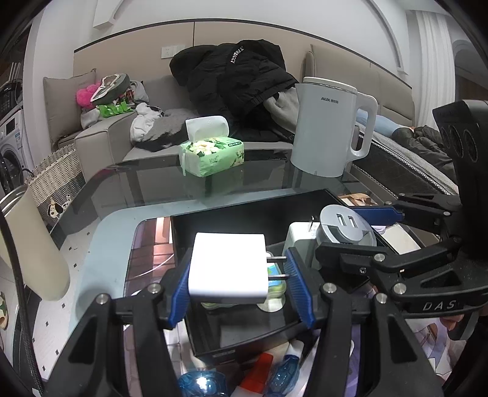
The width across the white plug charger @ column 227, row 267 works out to 42 millimetres.
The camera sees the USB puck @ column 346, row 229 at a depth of 132 millimetres.
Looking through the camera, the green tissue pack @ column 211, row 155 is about 349 millimetres away.
